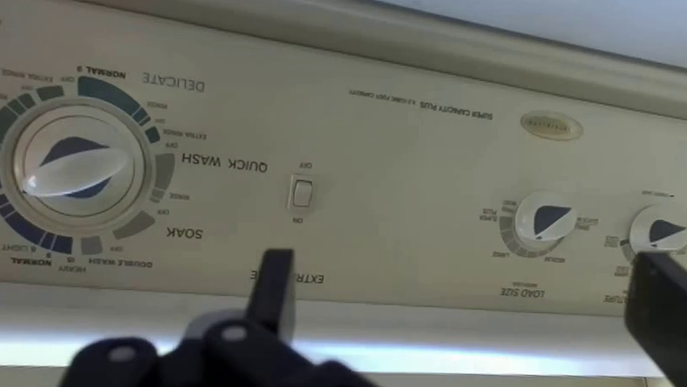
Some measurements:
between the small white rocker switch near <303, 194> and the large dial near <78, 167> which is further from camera The small white rocker switch
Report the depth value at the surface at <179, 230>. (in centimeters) 34.7 cm
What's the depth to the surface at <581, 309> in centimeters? 44.1 cm
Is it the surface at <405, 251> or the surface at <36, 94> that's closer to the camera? The surface at <36, 94>
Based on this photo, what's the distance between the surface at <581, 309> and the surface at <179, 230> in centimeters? 28.3 cm
